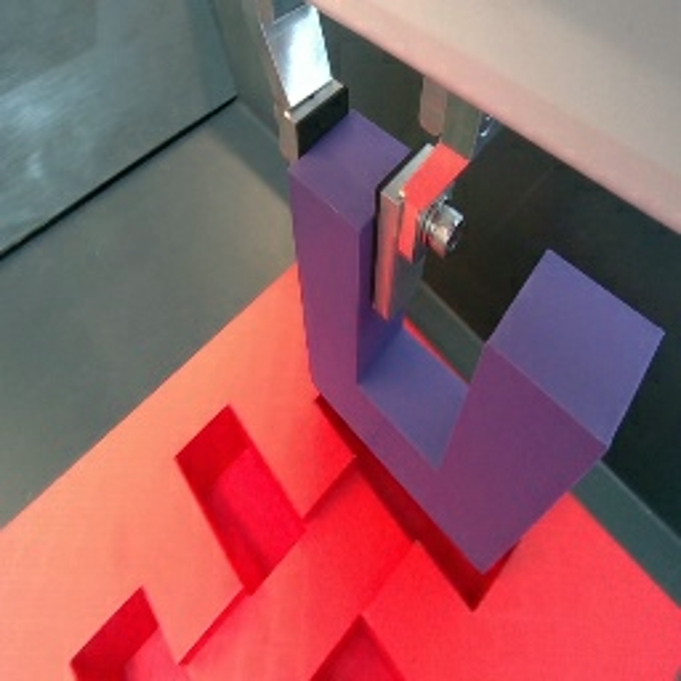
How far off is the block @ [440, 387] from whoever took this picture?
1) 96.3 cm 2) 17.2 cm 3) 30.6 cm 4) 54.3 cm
2) 17.2 cm
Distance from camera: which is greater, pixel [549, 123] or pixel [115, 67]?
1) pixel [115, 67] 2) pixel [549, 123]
1) pixel [115, 67]
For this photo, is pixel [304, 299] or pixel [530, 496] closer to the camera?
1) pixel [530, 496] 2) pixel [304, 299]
1) pixel [530, 496]
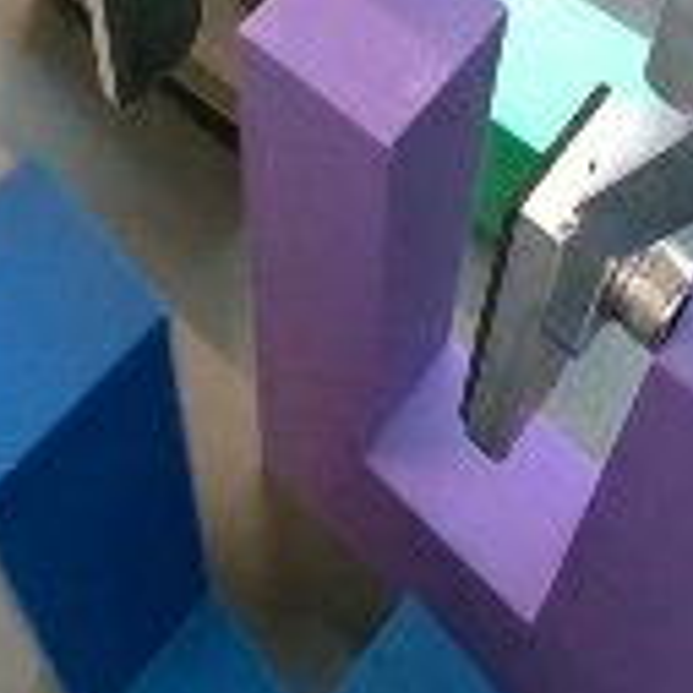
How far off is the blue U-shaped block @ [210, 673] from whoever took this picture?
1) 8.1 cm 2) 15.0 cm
2) 15.0 cm
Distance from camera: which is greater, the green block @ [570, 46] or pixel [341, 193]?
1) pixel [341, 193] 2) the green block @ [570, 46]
2) the green block @ [570, 46]
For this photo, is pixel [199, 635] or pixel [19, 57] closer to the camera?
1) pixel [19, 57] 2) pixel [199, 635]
2) pixel [199, 635]
